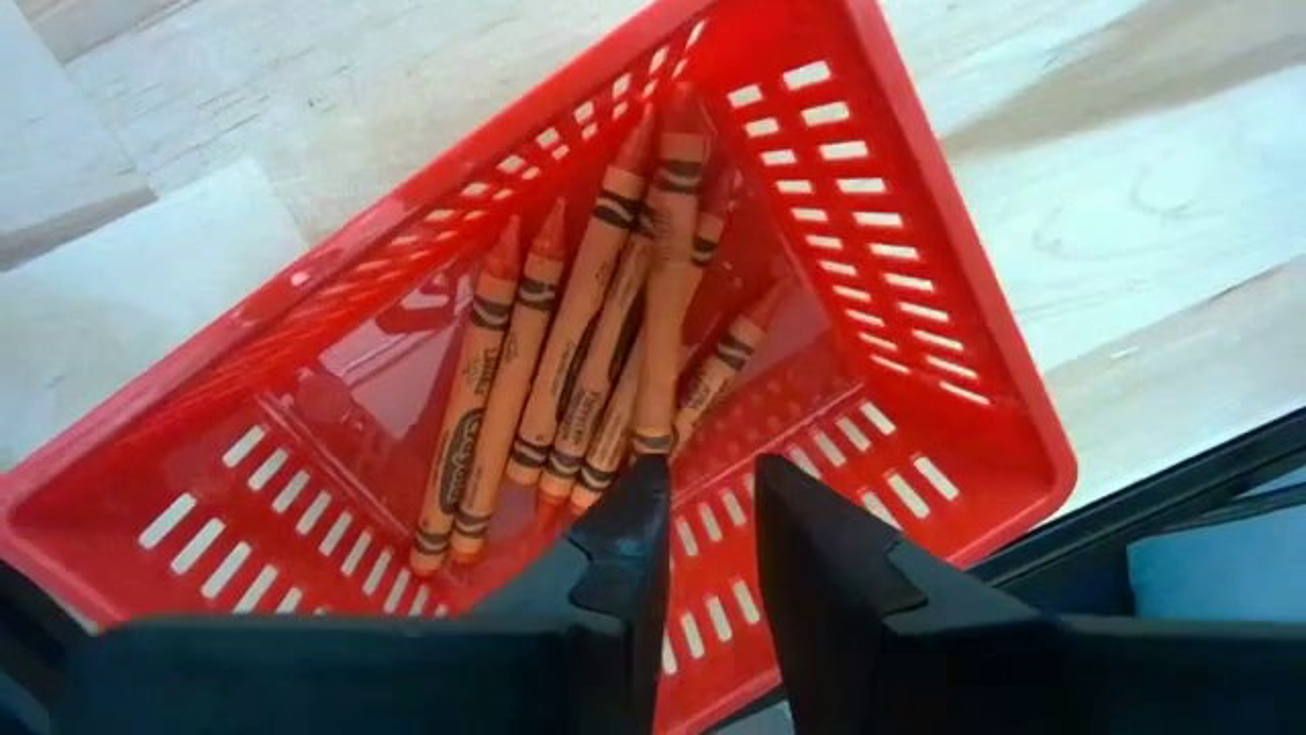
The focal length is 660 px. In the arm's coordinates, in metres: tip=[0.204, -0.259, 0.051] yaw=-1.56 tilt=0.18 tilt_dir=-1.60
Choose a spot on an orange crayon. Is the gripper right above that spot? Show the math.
Orange crayon: pixel (496, 282)
Spot straight below the gripper: (663, 380)
Error right in the image ≈ -0.037 m
Error up in the image ≈ 0.023 m
Image right, in the arm's axes = (cos(yaw), sin(yaw)) = (cos(-1.56), sin(-1.56)) = (0.011, -1.000)
Image up, in the arm's axes = (-sin(yaw), cos(yaw)) = (1.000, 0.011)
Move = error right * image right + error up * image up = -0.037 * (0.011, -1.000) + 0.023 * (1.000, 0.011) = (0.023, 0.037) m
New position = tip + move = (0.204, -0.259) + (0.023, 0.037) = (0.227, -0.222) m
Length of the move = sqrt(0.023^2 + 0.037^2) = 0.044 m
Lined up (within 0.02 m)? 0.044 >= 0.02, so no
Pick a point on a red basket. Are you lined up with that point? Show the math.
Red basket: pixel (225, 493)
Spot straight below the gripper: (663, 380)
Error right in the image ≈ -0.094 m
Error up in the image ≈ -0.014 m
Image right, in the arm's axes = (cos(yaw), sin(yaw)) = (cos(-1.56), sin(-1.56)) = (0.011, -1.000)
Image up, in the arm's axes = (-sin(yaw), cos(yaw)) = (1.000, 0.011)
Move = error right * image right + error up * image up = -0.094 * (0.011, -1.000) + (-0.014) * (1.000, 0.011) = (-0.015, 0.094) m
New position = tip + move = (0.204, -0.259) + (-0.015, 0.094) = (0.189, -0.165) m
Length of the move = sqrt((-0.015)^2 + 0.094^2) = 0.095 m
Lined up (within 0.02 m)? 0.095 >= 0.02, so no
